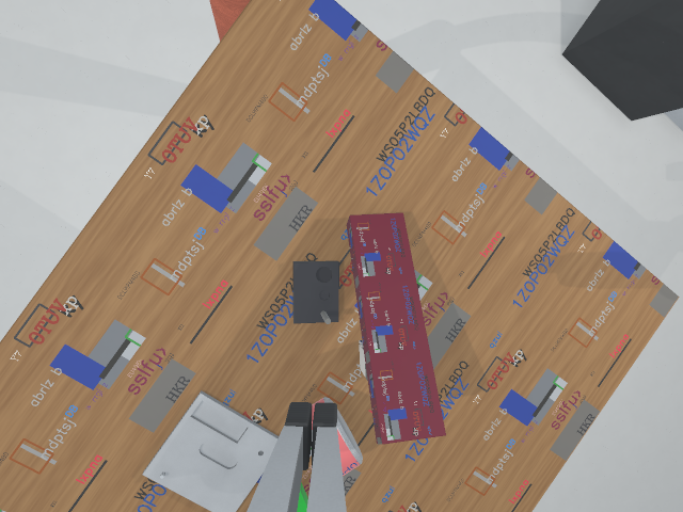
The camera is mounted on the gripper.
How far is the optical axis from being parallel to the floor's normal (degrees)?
11
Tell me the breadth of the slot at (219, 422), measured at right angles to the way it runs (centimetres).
2
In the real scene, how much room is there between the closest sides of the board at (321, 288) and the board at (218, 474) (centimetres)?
13
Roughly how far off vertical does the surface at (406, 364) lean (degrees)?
63
